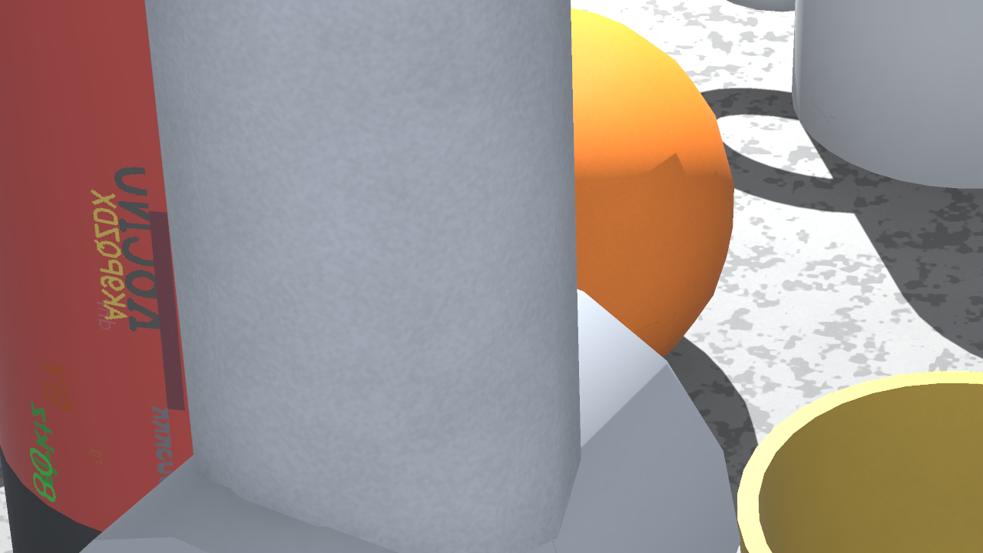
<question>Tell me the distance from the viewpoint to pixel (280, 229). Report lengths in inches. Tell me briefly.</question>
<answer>13.2 inches from the camera.</answer>
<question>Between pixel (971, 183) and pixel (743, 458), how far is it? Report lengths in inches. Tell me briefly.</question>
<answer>Roughly 4.4 inches.</answer>
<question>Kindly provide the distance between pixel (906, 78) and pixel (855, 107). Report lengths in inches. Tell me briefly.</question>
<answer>Approximately 0.7 inches.</answer>
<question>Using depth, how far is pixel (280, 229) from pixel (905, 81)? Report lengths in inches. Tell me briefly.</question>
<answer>Approximately 14.9 inches.</answer>
